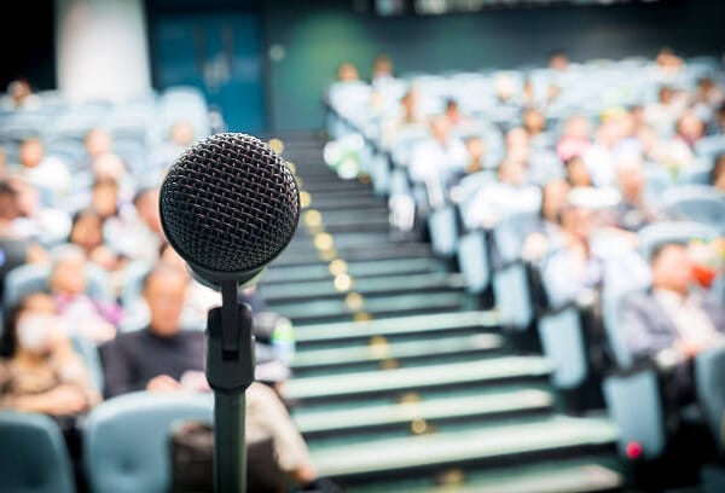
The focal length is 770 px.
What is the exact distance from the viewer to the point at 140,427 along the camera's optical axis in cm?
205

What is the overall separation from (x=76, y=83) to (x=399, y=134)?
5093mm

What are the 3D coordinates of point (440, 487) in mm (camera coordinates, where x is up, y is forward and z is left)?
(-987, 3156, -319)

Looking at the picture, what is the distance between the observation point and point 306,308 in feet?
14.9

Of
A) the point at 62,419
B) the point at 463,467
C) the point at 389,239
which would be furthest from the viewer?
the point at 389,239

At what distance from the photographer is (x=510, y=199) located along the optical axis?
15.6 feet

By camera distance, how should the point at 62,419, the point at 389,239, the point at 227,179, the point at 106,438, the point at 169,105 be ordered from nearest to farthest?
the point at 227,179
the point at 106,438
the point at 62,419
the point at 389,239
the point at 169,105

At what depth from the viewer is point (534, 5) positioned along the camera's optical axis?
36.8 ft

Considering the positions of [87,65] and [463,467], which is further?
[87,65]

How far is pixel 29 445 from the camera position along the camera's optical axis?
2020mm

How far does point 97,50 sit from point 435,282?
6.42 metres

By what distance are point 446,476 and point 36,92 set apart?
916cm

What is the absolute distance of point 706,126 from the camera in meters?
7.10

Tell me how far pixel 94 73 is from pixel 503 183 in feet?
21.0

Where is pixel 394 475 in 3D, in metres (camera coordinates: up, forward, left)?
(-0.94, 3.18, -0.13)

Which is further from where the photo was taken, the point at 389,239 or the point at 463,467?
the point at 389,239

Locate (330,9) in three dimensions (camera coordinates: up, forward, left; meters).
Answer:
(3.30, 10.72, 0.45)

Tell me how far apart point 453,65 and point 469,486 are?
29.1 feet

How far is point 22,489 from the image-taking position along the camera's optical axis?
2.04 m

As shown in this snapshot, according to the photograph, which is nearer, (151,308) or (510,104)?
(151,308)

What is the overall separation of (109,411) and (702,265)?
2.79 m

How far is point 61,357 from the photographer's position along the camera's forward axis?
8.73ft

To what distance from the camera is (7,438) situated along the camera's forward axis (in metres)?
2.00
